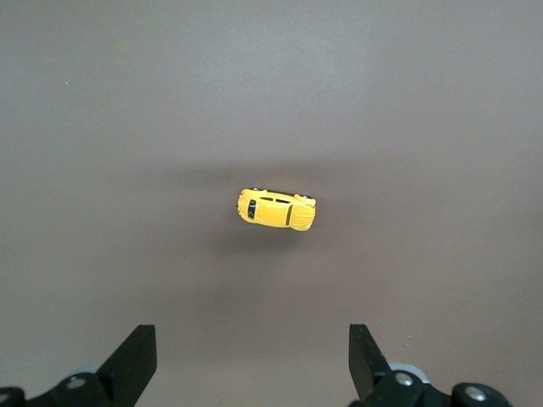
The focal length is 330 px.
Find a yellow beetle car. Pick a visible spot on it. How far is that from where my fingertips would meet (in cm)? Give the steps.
Where the fingertips would meet: at (253, 331), depth ≈ 16.4 cm
Yellow beetle car: at (263, 207), depth ≈ 42.7 cm
Ahead = object depth − fingertip depth = 42.7 − 16.4 = 26.3 cm
Right of the fingertips ≈ -0.4 cm
Down from the fingertips ≈ -6.2 cm
Total distance = √(ahead² + right² + down²) = √(26.3² + (-0.4)² + (-6.2)²) = 27.0 cm
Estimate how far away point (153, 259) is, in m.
0.482
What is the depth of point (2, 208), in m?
0.457
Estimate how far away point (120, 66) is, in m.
0.409
